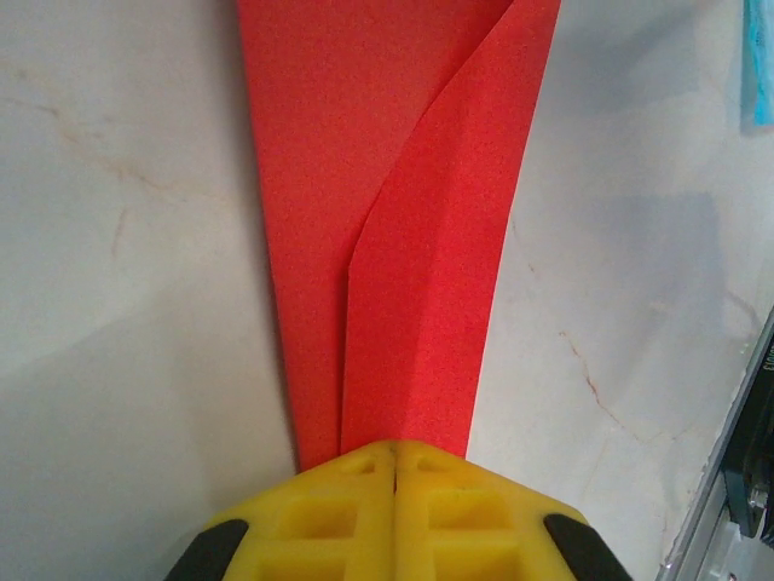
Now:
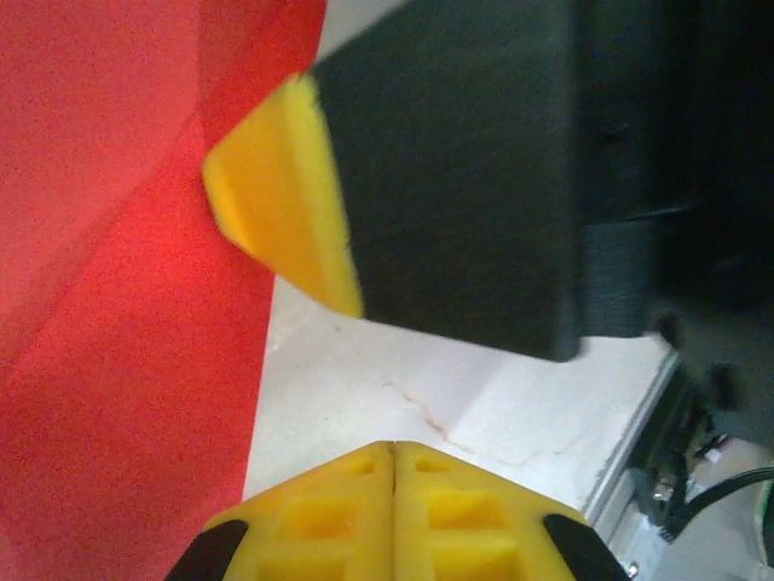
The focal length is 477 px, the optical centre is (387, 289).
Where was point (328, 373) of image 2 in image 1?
[522, 311]
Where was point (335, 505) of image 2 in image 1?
moved
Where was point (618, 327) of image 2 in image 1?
moved
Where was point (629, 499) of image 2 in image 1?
[727, 503]
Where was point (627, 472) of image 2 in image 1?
[721, 475]
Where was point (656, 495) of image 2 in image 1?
[751, 502]
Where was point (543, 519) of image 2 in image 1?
on the gripper
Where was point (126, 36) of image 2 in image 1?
out of view
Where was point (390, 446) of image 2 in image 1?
on the gripper
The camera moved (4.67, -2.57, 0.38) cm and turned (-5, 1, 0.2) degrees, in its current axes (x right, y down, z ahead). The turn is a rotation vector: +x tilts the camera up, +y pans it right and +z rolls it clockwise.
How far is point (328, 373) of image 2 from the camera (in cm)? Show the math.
In image 1: (522, 311)
Lens distortion: small
Without the rotation = (522, 311) rotated by (5, -1, -0.2) degrees = (513, 269)
Shift in x = 513 − 328 = 185 px
Pixels from centre = 513 − 387 = 126 px
Depth = (focal length × move right − pixels from centre × move ahead) / shift = (477 × 4.67 − 126 × 0.38) / 185 = (2227.59 − 47.88) / 185 = 2179.71 / 185 = 11.8 cm
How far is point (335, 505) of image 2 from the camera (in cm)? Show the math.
In image 1: it moved, so can't triangulate
Estimated depth ≈ 7.1 cm
